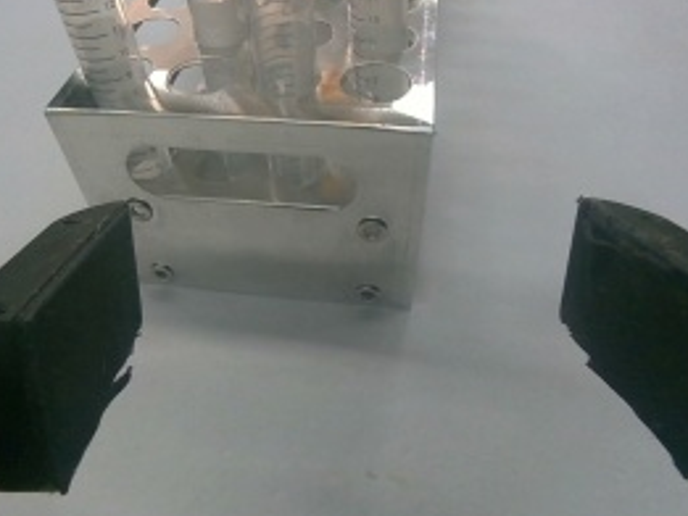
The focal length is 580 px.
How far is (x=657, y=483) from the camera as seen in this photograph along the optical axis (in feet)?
0.512

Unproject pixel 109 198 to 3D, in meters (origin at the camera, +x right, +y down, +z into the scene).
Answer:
(-0.071, -0.018, 0.168)

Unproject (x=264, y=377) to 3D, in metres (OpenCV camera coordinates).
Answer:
(-0.024, 0.037, 0.175)

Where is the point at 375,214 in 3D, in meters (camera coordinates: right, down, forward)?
(0.009, -0.012, 0.160)

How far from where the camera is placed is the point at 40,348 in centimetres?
6.7

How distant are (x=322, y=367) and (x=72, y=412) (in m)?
0.109

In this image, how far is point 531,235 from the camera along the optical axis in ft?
0.702

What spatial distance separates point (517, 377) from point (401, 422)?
3.8 centimetres

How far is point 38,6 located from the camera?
339 mm

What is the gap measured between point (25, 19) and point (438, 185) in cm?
27.6

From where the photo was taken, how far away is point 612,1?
32.9cm

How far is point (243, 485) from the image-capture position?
15.5 centimetres

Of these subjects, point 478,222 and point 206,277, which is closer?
point 206,277

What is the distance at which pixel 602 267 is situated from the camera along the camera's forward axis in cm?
9.1

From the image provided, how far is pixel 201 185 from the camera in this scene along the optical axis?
161 millimetres

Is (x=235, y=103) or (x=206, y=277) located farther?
(x=206, y=277)

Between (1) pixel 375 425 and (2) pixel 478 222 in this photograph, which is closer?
(1) pixel 375 425

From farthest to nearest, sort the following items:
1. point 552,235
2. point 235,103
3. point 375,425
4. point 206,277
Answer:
point 552,235
point 206,277
point 375,425
point 235,103

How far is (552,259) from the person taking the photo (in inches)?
8.14

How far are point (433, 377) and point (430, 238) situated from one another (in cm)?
5.8

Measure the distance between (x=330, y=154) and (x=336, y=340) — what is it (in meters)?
0.066

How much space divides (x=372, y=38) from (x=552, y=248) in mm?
103

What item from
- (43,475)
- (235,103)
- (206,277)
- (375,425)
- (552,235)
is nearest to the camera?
(43,475)
